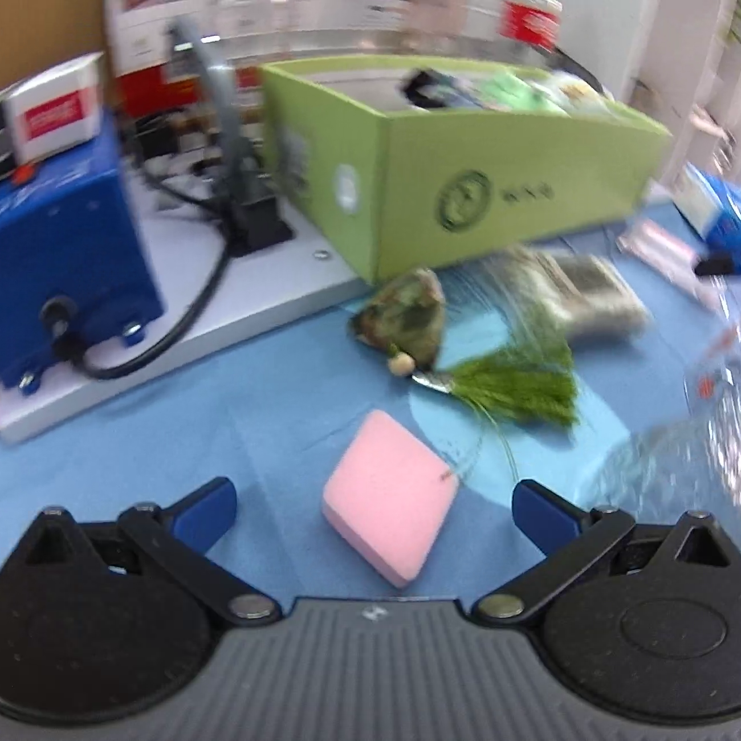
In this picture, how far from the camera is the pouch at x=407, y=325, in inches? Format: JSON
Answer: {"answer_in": 7.0}
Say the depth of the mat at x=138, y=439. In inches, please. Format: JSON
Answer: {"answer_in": 6.3}
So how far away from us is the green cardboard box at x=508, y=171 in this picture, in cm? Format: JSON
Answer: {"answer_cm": 19.5}
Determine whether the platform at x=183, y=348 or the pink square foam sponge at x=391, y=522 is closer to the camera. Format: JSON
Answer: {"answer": "pink square foam sponge"}
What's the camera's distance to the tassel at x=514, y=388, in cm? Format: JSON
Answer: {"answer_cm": 18.8}
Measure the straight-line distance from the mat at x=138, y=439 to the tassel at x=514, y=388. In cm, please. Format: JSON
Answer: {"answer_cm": 16.9}
